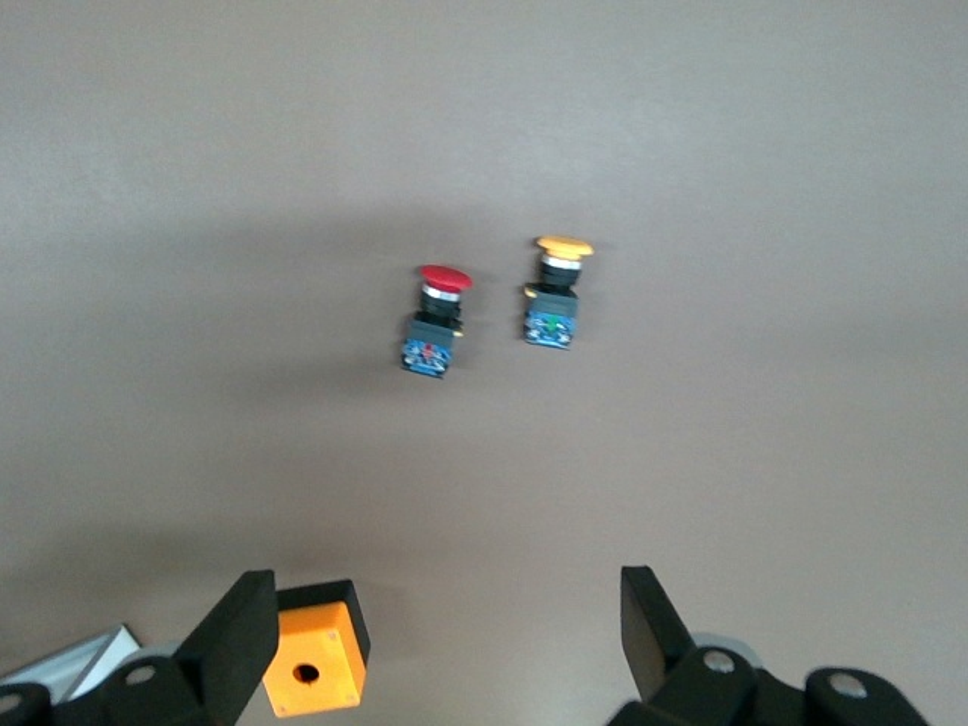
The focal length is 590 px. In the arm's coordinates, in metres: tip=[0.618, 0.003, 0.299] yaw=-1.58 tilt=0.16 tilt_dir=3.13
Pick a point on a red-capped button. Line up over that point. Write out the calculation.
Red-capped button: pixel (442, 279)
Where the gripper would land: (469, 336)
Error right in the image ≈ -0.017 m
Error up in the image ≈ 0.048 m
Image right, in the arm's axes = (cos(yaw), sin(yaw)) = (cos(-1.58), sin(-1.58)) = (-0.009, -1.000)
Image up, in the arm's axes = (-sin(yaw), cos(yaw)) = (1.000, -0.009)
Move = error right × image right + error up × image up = -0.017 × (-0.009, -1.000) + 0.048 × (1.000, -0.009) = (0.048, 0.017) m
Target = tip + move = (0.618, 0.003) + (0.048, 0.017) = (0.666, 0.020) m
Length of the move = √(0.048² + 0.017²) = 0.051 m
Lined up already (within 0.02 m)? 0.051 ≥ 0.02, so no
